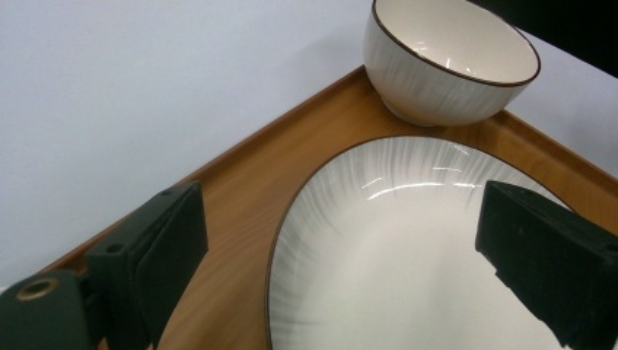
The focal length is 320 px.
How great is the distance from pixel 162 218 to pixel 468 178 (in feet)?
0.576

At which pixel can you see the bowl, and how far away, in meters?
(439, 80), 0.176 meters

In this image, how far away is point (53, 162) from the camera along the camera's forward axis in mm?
166

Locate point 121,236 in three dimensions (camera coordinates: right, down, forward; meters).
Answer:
(-0.037, 0.012, 0.063)

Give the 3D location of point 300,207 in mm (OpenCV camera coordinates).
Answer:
(-4, 14, 141)

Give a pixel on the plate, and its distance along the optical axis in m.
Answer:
(394, 263), 0.165 m

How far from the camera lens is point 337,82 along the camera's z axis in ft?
0.762

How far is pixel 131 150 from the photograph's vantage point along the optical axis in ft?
0.589

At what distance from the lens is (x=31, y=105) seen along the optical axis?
0.601 ft

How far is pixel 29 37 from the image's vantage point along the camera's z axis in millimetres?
214

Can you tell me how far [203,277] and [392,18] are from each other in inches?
8.56

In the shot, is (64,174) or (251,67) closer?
(64,174)

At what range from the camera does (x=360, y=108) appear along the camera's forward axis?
0.234 m

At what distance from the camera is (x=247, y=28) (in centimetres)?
26.9

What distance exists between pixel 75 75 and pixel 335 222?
0.632ft

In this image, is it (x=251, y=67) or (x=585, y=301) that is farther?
(x=251, y=67)

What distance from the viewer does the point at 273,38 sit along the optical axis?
270mm

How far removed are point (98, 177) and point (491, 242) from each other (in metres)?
0.182

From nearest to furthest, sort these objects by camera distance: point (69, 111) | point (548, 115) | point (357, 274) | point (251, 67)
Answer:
point (357, 274)
point (69, 111)
point (251, 67)
point (548, 115)
